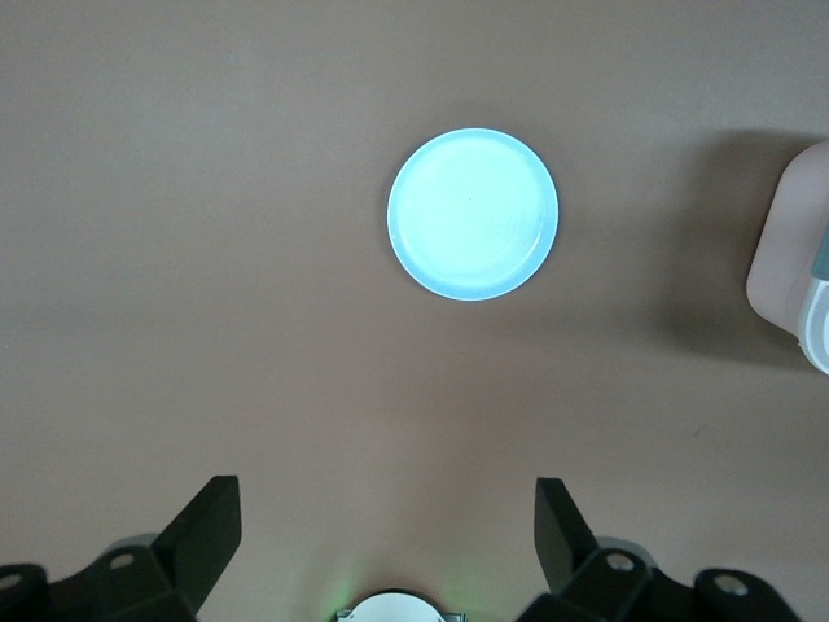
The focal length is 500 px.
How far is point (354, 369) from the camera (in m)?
0.62
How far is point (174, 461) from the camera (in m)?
0.67
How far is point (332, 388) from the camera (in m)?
0.63
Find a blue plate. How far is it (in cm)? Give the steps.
Location: (473, 201)
Edge pixels: (472, 128), (472, 299)
Size in the image = 299 - 128 = 171 px
True size ≈ 18.4 cm
Depth = focal length · true size / size in the image = 500 · 18.4 / 171 = 53.8 cm
